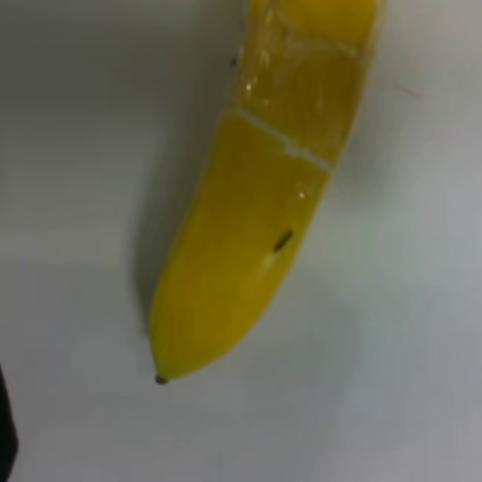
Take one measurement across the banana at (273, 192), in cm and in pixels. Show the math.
Real size ~ 3.1 cm
Opposite edges: (205, 170), (317, 206)
Apparent size = sqrt((317 - 205)**2 + (206 - 170)**2) = 118 px
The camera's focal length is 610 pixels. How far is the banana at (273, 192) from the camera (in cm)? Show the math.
Distance from the camera = focal length * real size / apparent size = 610 * 3.1 / 118 = 16.0 cm
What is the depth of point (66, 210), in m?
0.184
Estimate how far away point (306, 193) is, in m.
0.159
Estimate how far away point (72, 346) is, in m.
0.199
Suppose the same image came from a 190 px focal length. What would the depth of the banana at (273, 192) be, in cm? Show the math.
Distance from the camera = focal length * real size / apparent size = 190 * 3.1 / 118 = 5.0 cm
